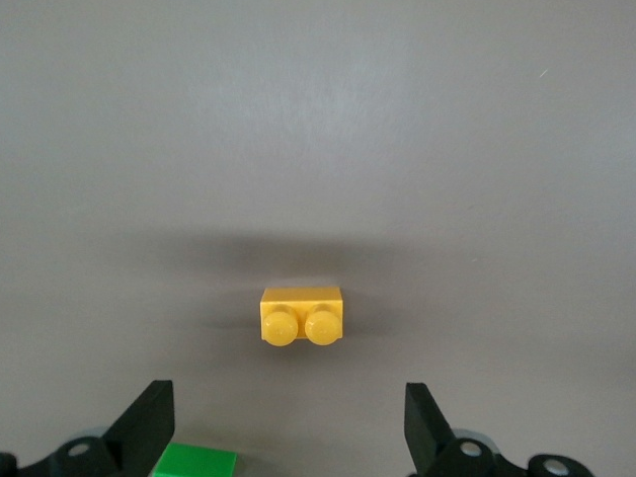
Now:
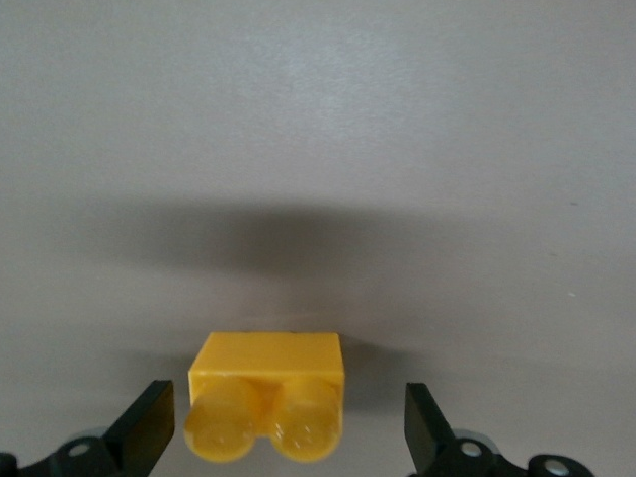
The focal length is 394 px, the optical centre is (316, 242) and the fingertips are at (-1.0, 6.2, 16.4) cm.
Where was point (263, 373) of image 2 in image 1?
[298, 302]
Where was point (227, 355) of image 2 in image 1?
[277, 296]
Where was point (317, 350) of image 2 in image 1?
[327, 293]
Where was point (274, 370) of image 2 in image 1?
[304, 301]
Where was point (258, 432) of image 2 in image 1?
[297, 334]
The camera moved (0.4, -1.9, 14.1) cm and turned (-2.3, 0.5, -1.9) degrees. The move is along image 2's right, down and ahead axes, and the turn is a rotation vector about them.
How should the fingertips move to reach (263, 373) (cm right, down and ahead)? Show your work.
Same point in image 1: (298, 302)
Lens distortion: small
Without the rotation = (298, 302) rotated by (2.3, -0.5, 1.9) degrees = (293, 285)
Parallax in y = 285 - 373 = -88 px
Pixels from centre = 285 - 242 = 43 px
Depth = (focal length * move down - pixels from centre * move ahead) / parallax = (394 * (-1.9) - 43 * 14.1) / (-88) = (-748.6 - 606.3) / (-88) = -1354.9 / (-88) = 15.4 cm
Right of the camera = (x - centre x) * depth / focal length = (263 - 316) * 15.4 / 394 = -2.1 cm
Down from the camera = (y - centre y) * depth / focal length = (373 - 242) * 15.4 / 394 = 5.1 cm
Offset = (right, down, depth) - fingertips = (-2.1, 5.1, 15.4) - (-1.0, 6.2, 16.4) = (-1.1, -1.1, -1.0) cm
If I closed now, would that point be between the fingertips? maybe
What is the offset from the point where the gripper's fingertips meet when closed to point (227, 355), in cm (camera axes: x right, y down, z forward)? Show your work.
Same point in image 1: (277, 296)
Lens distortion: small
Without the rotation = (277, 296) rotated by (2.3, -0.5, 1.9) degrees = (272, 279)
Parallax in y = 279 - 355 = -76 px
Pixels from centre = 279 - 242 = 37 px
Depth = (focal length * move down - pixels from centre * move ahead) / parallax = (394 * (-1.9) - 37 * 14.1) / (-76) = (-748.6 - 521.7) / (-76) = -1270.3 / (-76) = 16.7 cm
Right of the camera = (x - centre x) * depth / focal length = (227 - 316) * 16.7 / 394 = -3.8 cm
Down from the camera = (y - centre y) * depth / focal length = (355 - 242) * 16.7 / 394 = 4.8 cm
Offset = (right, down, depth) - fingertips = (-3.8, 4.8, 16.7) - (-1.0, 6.2, 16.4) = (-2.8, -1.4, 0.3) cm
If I closed now, would that point be between the fingertips? maybe
